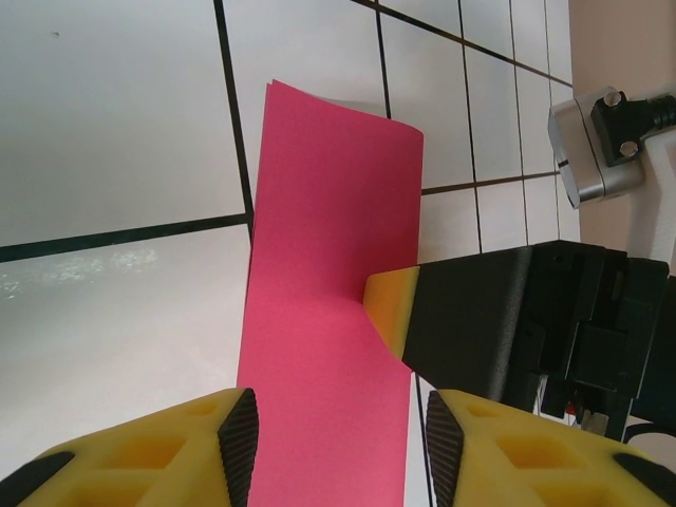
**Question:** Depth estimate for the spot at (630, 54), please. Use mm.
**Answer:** around 501 millimetres

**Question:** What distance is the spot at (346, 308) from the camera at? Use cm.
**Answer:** around 20 centimetres

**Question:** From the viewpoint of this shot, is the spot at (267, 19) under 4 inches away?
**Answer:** nope

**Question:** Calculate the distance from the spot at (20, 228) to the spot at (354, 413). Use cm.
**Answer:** around 15 centimetres

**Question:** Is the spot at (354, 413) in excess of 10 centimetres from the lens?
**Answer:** yep

